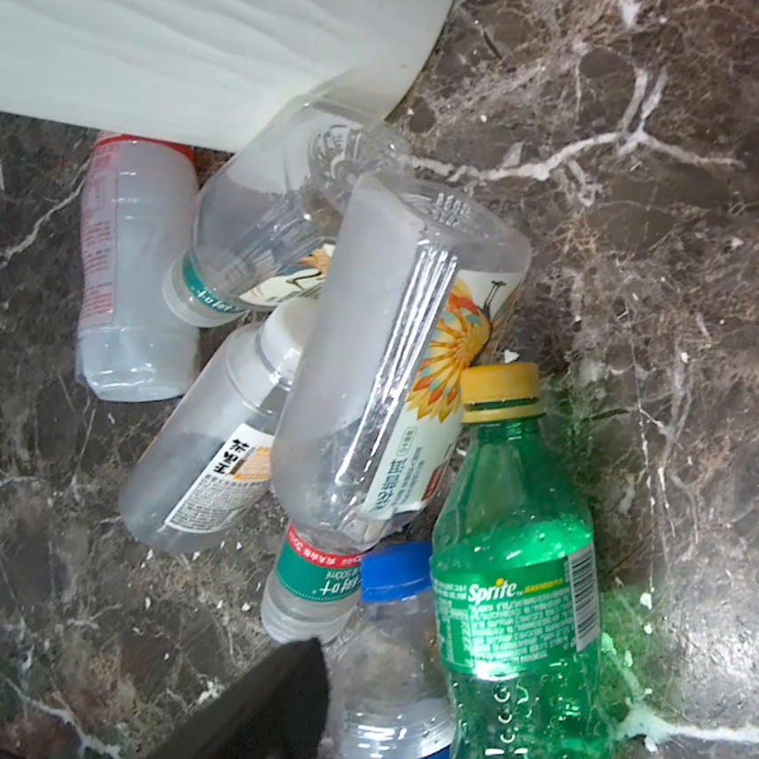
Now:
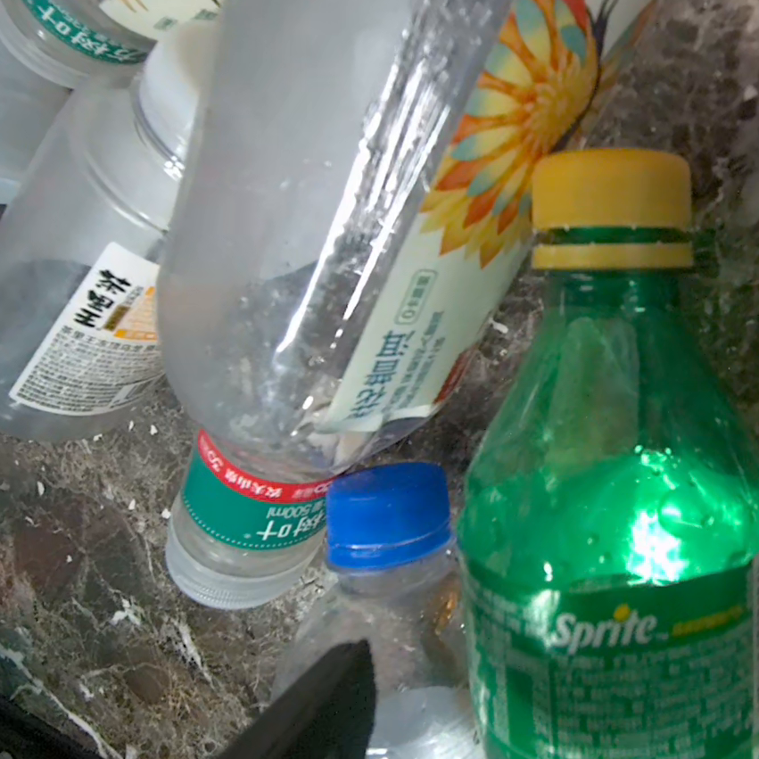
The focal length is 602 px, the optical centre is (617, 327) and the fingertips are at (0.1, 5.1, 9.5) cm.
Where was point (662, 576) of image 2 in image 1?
[520, 563]
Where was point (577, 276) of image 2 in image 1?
[485, 425]
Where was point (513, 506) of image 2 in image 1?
[452, 540]
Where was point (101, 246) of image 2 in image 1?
[235, 425]
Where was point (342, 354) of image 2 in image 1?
[371, 473]
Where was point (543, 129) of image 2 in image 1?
[464, 356]
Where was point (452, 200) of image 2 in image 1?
[421, 394]
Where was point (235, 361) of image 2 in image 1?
[315, 481]
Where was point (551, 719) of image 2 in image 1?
[470, 641]
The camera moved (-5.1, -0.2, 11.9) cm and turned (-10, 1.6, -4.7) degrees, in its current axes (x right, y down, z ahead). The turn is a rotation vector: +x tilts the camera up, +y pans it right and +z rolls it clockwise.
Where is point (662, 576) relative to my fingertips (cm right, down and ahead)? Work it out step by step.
In image 1: (520, 563)
Lens distortion: small
Without the rotation = (520, 563) rotated by (10, -1.6, 4.7) degrees = (494, 441)
Disparity in x = 494 - 662 = -168 px
Pixels from centre = 494 - 617 = -123 px
Depth = (focal length × move right - pixels from centre × move ahead) / disparity = (602 × (-5.1) - (-123) × 11.9) / (-168) = (-3070.2 - (-1463.7)) / (-168) = -1606.5 / (-168) = 9.6 cm
Right of the camera ≈ 0.7 cm
Down from the camera ≈ 3.7 cm
From the fingertips = (right, down, depth) - fingertips = (0.7, 3.7, 9.6) - (0.1, 5.1, 9.5) = (0.6, -1.4, 0.1) cm
Between the fingers? maybe
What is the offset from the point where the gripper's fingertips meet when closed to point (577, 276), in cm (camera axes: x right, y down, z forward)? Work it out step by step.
In image 1: (485, 425)
Lens distortion: small
Without the rotation = (485, 425) rotated by (10, -1.6, 4.7) degrees = (466, 308)
Disparity in x = 466 - 577 = -111 px
Pixels from centre = 466 - 617 = -151 px
Depth = (focal length × move right - pixels from centre × move ahead) / disparity = (602 × (-5.1) - (-151) × 11.9) / (-111) = (-3070.2 - (-1796.9)) / (-111) = -1273.3 / (-111) = 11.5 cm
Right of the camera = (x - centre x) × depth / focal length = (577 - 617) × 11.5 / 602 = -0.8 cm
Down from the camera = (y - centre y) × depth / focal length = (276 - 327) × 11.5 / 602 = -1.0 cm
From the fingertips = (right, down, depth) - fingertips = (-0.8, -1.0, 11.5) - (0.1, 5.1, 9.5) = (-0.9, -6.1, 2.0) cm
Between the fingers? no
